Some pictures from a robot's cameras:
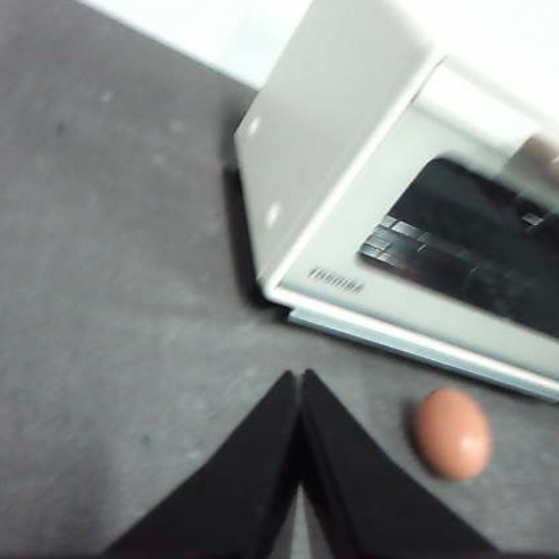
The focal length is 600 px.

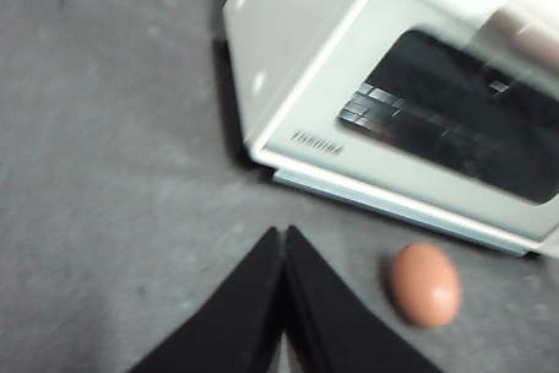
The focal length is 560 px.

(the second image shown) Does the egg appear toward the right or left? Right
